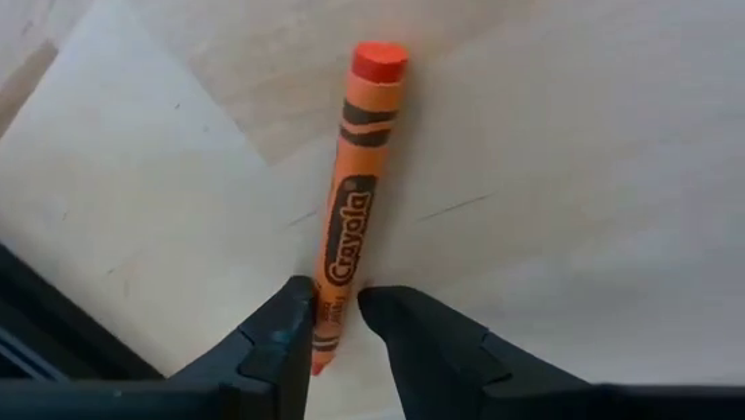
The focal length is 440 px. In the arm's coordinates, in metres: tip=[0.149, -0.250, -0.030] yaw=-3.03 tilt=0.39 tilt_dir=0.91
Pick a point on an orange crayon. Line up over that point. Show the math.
Orange crayon: pixel (375, 77)
Going straight down, the gripper lands at: (357, 297)
Gap right in the image: about 0.004 m
Gap up in the image: about 0.062 m
Image right, in the arm's axes = (cos(yaw), sin(yaw)) = (cos(-3.03), sin(-3.03)) = (-0.994, -0.111)
Image up, in the arm's axes = (-sin(yaw), cos(yaw)) = (0.111, -0.994)
Move = gap right * image right + gap up * image up = 0.004 * (-0.994, -0.111) + 0.062 * (0.111, -0.994) = (0.003, -0.062) m
New position = tip + move = (0.149, -0.250) + (0.003, -0.062) = (0.152, -0.312) m
Length of the move = sqrt(0.003^2 + (-0.062)^2) = 0.062 m
Lined up before the move (within 0.02 m)? 0.062 >= 0.02, so no
